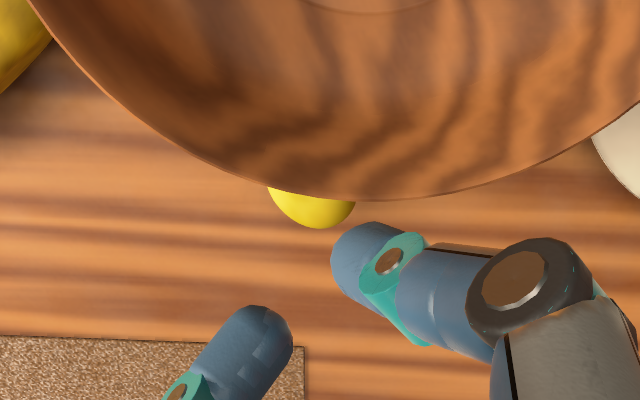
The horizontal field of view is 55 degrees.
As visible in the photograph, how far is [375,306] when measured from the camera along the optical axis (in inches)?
3.88

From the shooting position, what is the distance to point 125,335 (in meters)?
0.494

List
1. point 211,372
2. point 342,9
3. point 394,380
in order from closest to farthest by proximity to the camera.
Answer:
point 211,372 → point 342,9 → point 394,380

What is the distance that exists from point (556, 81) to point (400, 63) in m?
0.088

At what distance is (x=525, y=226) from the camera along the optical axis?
43.2 cm

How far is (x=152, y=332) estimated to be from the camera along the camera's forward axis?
0.491 m

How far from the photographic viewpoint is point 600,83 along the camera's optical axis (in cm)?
31.2

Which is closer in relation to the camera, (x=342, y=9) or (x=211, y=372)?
(x=211, y=372)

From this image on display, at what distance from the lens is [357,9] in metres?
0.363

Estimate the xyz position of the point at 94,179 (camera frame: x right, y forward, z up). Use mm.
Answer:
(-160, 432, 15)

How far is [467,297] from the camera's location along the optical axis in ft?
0.252

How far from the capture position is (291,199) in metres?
0.380

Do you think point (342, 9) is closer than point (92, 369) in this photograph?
Yes

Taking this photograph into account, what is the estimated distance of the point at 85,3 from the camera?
12.04 inches

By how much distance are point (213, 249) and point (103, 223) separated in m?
0.082

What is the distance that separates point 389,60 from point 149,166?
18.2cm

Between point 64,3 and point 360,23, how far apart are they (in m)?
0.162

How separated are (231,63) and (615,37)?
208 mm

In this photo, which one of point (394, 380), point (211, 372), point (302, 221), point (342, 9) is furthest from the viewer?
point (394, 380)

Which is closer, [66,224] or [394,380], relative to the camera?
[66,224]

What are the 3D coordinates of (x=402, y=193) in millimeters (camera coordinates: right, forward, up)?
(44, 323, 3)

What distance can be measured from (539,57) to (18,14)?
0.940ft

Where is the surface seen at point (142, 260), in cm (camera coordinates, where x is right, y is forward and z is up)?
(-13.4, 46.1, -4.6)
